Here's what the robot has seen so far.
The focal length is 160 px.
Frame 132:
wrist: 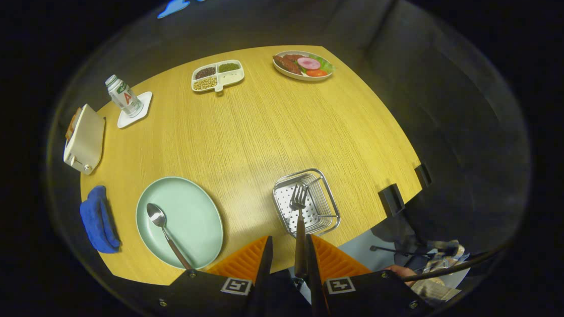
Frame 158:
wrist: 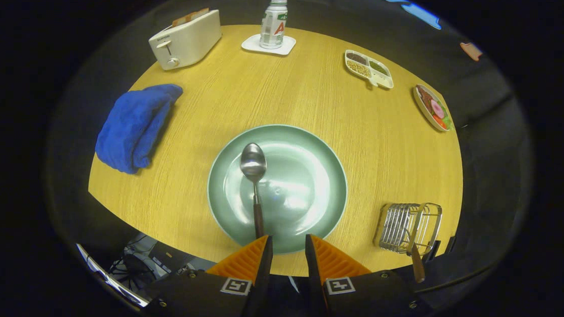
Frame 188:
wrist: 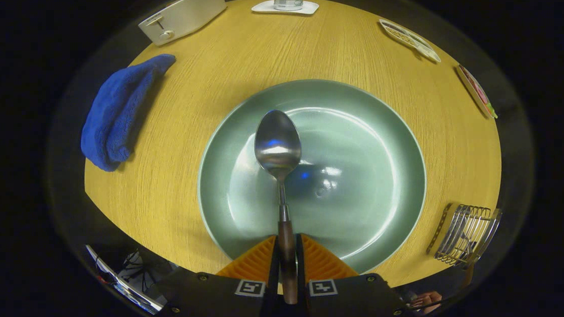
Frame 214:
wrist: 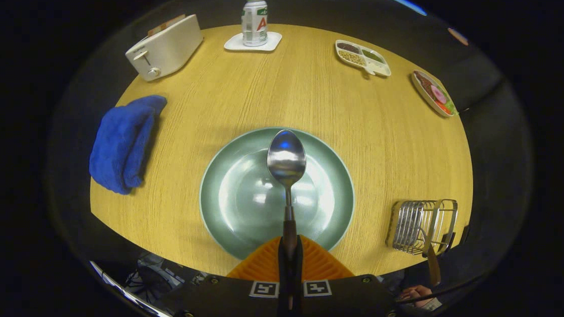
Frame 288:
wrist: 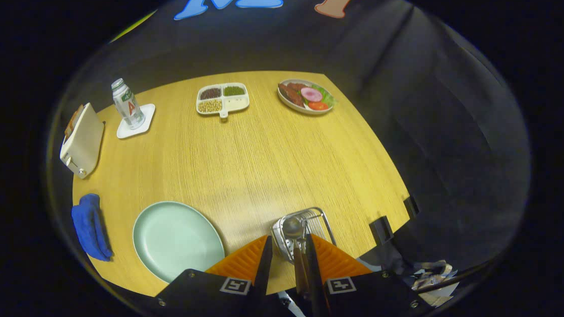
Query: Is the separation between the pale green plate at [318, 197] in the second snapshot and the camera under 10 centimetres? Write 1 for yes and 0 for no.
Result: 0
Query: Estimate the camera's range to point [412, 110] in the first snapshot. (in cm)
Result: 39.7 centimetres.
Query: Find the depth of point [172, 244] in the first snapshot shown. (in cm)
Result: 20.6 centimetres.
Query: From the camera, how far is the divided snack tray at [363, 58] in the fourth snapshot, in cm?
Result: 32.2 centimetres.
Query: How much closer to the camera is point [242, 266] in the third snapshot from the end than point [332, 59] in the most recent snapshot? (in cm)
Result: 58.8 centimetres.
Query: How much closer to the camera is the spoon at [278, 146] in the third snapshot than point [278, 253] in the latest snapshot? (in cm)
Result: 14.8 centimetres.
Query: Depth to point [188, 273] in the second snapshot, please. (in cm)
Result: 6.1 centimetres.
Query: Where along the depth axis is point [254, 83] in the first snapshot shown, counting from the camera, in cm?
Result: 43.2 centimetres.
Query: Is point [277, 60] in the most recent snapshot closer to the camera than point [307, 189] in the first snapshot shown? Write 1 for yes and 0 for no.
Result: 0
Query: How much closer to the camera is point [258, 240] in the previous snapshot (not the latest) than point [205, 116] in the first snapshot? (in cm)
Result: 16.8 centimetres.
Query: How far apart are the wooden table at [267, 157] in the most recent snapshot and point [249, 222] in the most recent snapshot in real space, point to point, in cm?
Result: 17.8 centimetres.
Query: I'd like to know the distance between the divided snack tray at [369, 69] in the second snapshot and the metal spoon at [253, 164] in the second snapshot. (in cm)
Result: 44.8 centimetres.
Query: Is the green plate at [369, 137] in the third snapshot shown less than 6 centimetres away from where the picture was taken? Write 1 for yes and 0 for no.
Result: 0
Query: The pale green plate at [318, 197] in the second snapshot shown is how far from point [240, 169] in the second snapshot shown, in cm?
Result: 12.6 centimetres.
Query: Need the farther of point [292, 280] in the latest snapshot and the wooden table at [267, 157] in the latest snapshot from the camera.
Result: The wooden table at [267, 157] in the latest snapshot.
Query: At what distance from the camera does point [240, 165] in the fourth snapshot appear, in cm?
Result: 21.5 centimetres.
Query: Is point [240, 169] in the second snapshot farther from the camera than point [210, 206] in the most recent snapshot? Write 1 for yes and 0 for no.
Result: 0
